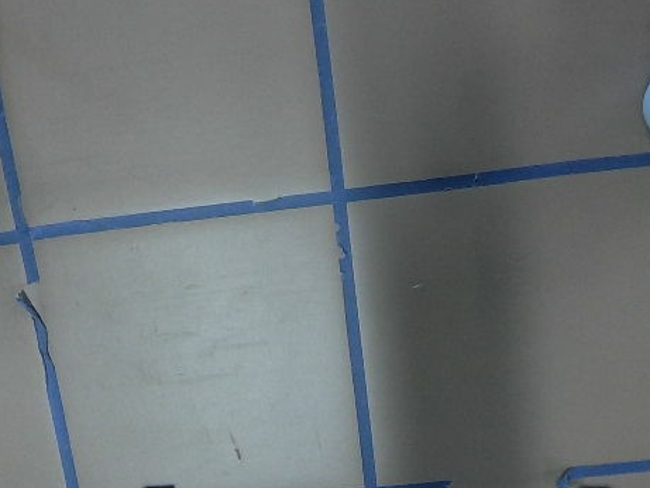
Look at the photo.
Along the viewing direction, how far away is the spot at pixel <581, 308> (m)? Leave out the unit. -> 0.49
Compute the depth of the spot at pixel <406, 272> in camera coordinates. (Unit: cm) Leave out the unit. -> 49
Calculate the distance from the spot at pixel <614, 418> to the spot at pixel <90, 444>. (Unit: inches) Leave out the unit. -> 16
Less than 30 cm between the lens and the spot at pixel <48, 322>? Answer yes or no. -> no
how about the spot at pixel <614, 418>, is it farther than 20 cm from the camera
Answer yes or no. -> yes
